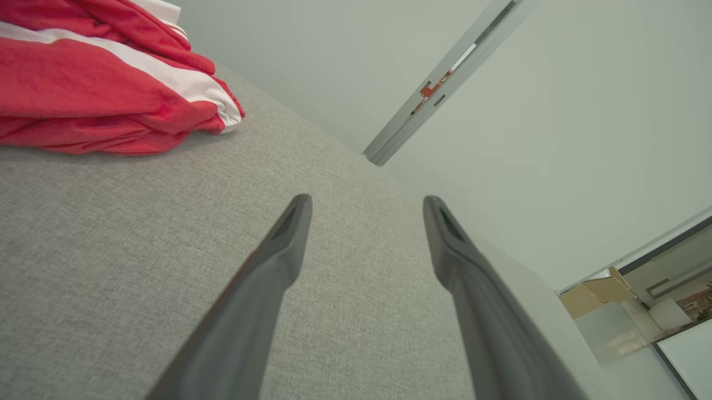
Check if the spot at (368, 318) is closer to camera than the spot at (283, 379).
a) No
b) Yes
Answer: a) No
Am I right that the spot at (657, 224) is closer to the camera than the spot at (520, 116), or not?
a) Yes
b) No
Answer: b) No
What's the length of the vector from the spot at (491, 281) to the spot at (657, 224)?
a) 89.0cm
b) 128.2cm
c) 184.5cm
Answer: b) 128.2cm
Determine whether the spot at (491, 281) is positioned at a distance of less than 2.9cm from the camera.
a) Yes
b) No
Answer: b) No
